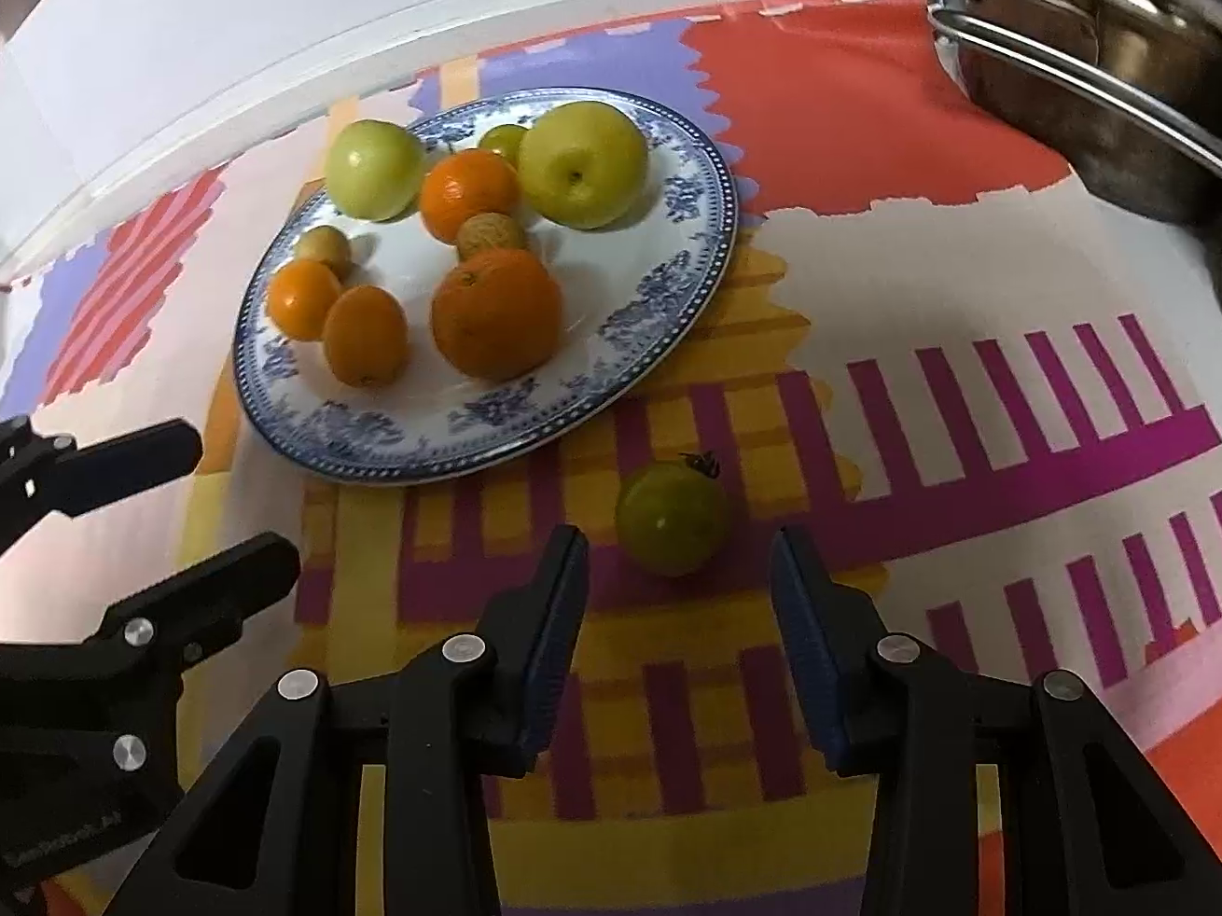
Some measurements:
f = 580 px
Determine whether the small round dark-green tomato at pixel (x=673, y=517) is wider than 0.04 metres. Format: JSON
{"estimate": false}
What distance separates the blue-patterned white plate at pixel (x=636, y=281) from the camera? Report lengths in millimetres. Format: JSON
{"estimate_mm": 191}
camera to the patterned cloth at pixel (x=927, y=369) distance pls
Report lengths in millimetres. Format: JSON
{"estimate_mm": 171}
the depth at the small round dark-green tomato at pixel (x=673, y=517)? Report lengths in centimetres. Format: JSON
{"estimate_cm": 13.0}
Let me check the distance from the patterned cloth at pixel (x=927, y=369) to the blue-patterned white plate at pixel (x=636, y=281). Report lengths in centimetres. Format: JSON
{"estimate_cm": 10.0}
